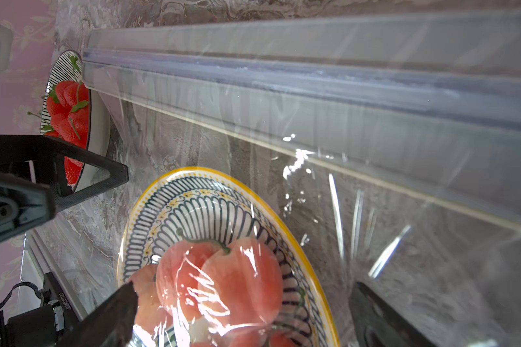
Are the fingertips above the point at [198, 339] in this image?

Yes

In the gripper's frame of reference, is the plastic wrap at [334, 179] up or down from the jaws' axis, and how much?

0.9 inches up

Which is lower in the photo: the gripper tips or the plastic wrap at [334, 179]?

The gripper tips

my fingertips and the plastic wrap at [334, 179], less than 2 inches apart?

No

